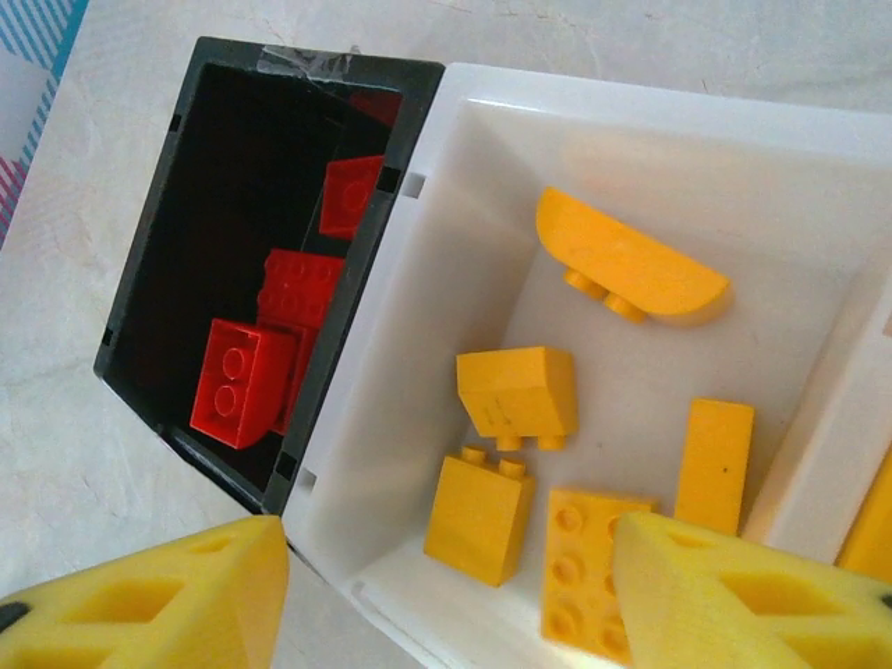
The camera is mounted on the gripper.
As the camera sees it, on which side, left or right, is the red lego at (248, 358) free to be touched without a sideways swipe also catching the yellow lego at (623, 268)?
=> left
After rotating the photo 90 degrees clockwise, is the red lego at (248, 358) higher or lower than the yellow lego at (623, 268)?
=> higher
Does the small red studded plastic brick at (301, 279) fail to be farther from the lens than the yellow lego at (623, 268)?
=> no
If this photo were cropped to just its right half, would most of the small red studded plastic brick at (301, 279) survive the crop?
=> no
